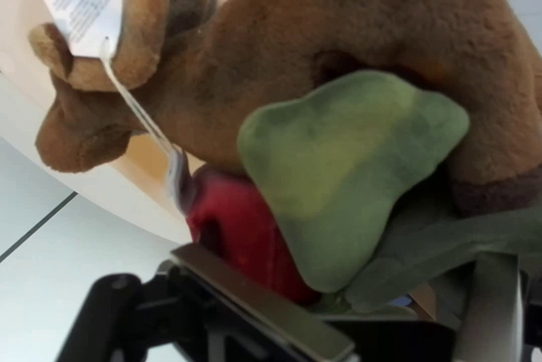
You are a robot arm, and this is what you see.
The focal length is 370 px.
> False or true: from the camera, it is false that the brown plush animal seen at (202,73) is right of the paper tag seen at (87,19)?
False
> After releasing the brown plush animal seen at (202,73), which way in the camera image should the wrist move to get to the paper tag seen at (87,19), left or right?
Left
